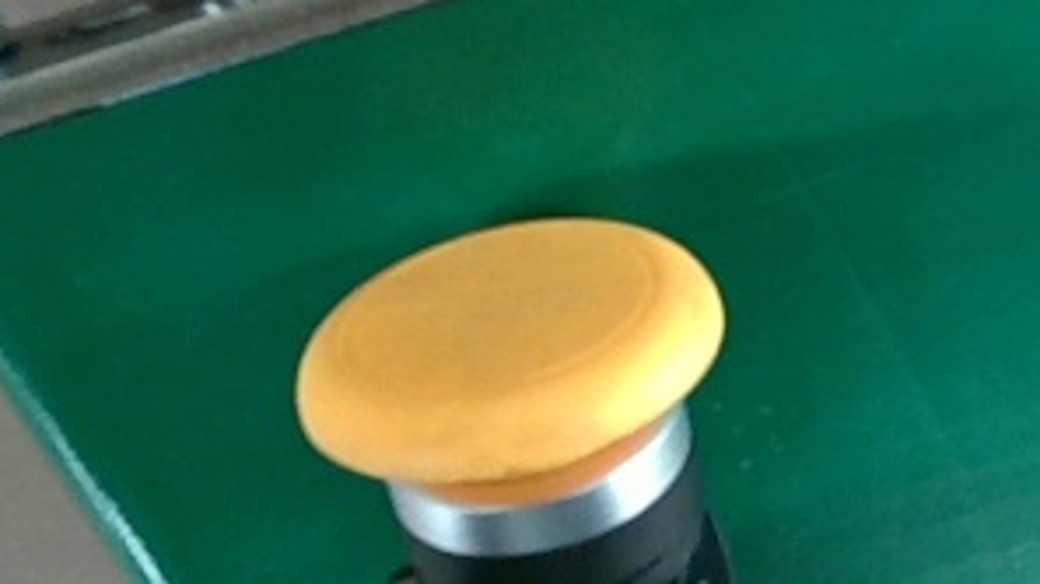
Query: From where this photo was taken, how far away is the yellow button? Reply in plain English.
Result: Maybe 0.121 metres.
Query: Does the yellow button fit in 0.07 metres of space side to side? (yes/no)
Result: yes
